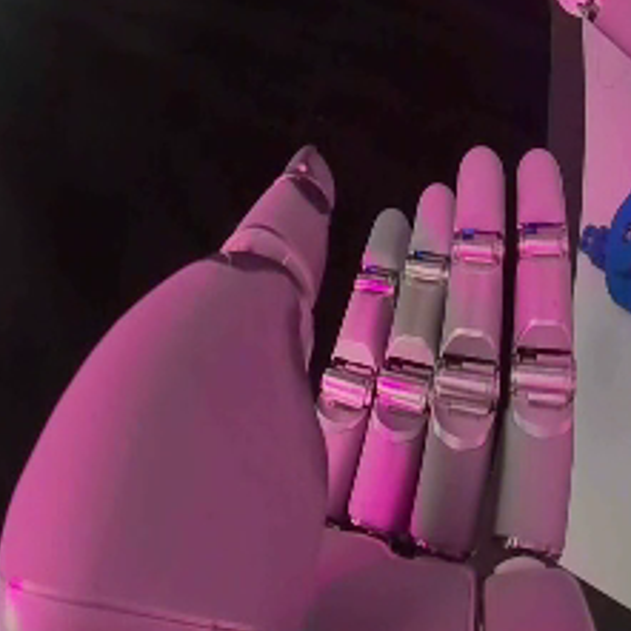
pixel x=292, y=138 distance to camera (centimetres): 61.8
pixel x=124, y=58 distance to camera (centimetres): 67.6
pixel x=67, y=258 distance to camera (centimetres): 61.8
pixel x=47, y=35 distance to camera (centimetres): 72.3
pixel x=372, y=35 distance to camera (centimetres): 63.7
pixel x=592, y=118 distance to camera (centimetres): 26.9
pixel x=129, y=255 observed depth (centimetres): 60.9
3D distance between pixel x=67, y=258 and pixel x=592, y=118 (centimetres): 77.9
